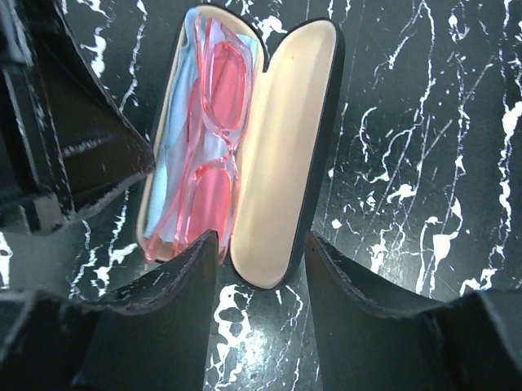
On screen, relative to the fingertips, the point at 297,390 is lower.
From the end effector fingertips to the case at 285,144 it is 0.072m.
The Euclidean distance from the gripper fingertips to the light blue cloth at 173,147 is 0.083m.
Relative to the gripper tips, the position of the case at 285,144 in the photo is higher.
